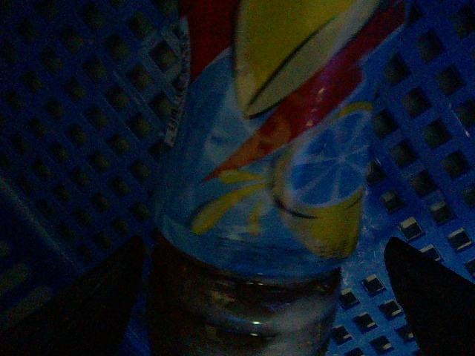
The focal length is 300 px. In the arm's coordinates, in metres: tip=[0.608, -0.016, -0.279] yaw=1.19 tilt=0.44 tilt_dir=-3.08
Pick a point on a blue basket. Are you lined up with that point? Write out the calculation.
Blue basket: pixel (90, 67)
Spot straight below the gripper: (260, 247)
Offset right in the image ≈ -0.082 m
Offset up in the image ≈ 0.066 m
Image right, in the arm's axes = (cos(yaw), sin(yaw)) = (cos(1.19), sin(1.19)) = (0.372, 0.928)
Image up, in the arm's axes = (-sin(yaw), cos(yaw)) = (-0.928, 0.372)
Move = offset right × image right + offset up × image up = -0.082 × (0.372, 0.928) + 0.066 × (-0.928, 0.372) = (-0.092, -0.052) m
Target = tip + move = (0.608, -0.016) + (-0.092, -0.052) = (0.516, -0.068) m
Length of the move = √((-0.092)² + (-0.052)²) = 0.106 m
Lined up (within 0.02 m)? 0.106 ≥ 0.02, so no
